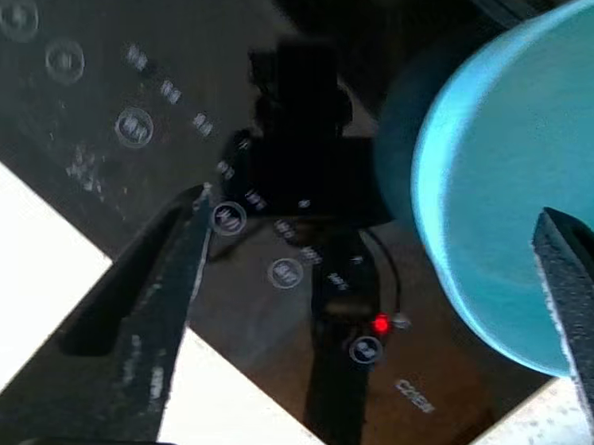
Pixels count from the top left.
Query: How far is the black hob located at (x=308, y=272) from where the picture was taken?
Result: Approx. 21.1 centimeters.
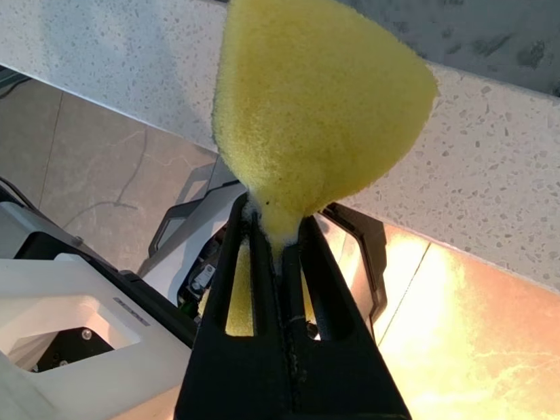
Query: How far is the sponge located at (x=315, y=93) from where the picture was taken?
Result: Approx. 10.7 centimeters.
